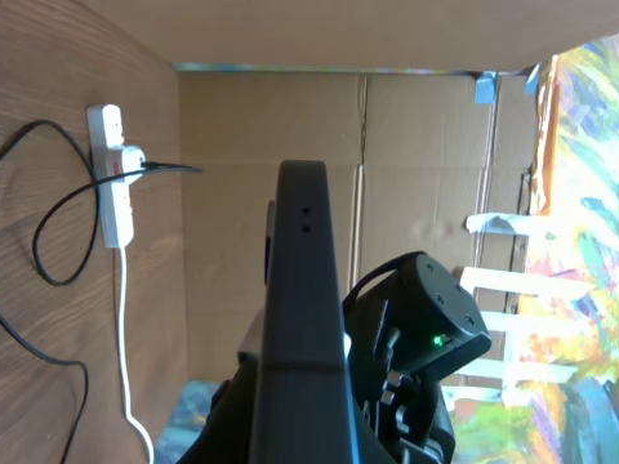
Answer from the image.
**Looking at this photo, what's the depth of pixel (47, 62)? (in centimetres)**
around 45.1 centimetres

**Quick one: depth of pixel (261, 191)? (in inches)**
around 41.1 inches

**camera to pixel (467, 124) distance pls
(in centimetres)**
around 103.4 centimetres

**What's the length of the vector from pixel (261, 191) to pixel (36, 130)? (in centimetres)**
around 63.5 centimetres

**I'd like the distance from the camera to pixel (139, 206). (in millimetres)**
around 750 millimetres

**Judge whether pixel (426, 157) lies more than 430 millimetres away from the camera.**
yes

